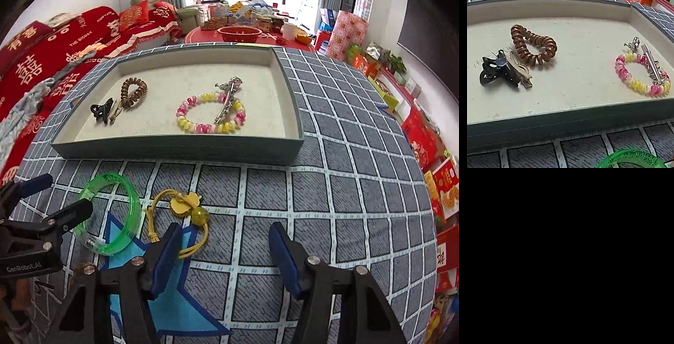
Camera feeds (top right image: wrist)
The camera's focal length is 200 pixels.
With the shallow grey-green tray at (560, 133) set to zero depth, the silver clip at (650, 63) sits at 3.5 in.
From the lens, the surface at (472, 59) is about 7.4 in away.
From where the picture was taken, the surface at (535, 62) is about 7.6 in away.
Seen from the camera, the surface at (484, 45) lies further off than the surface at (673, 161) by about 2.4 in.
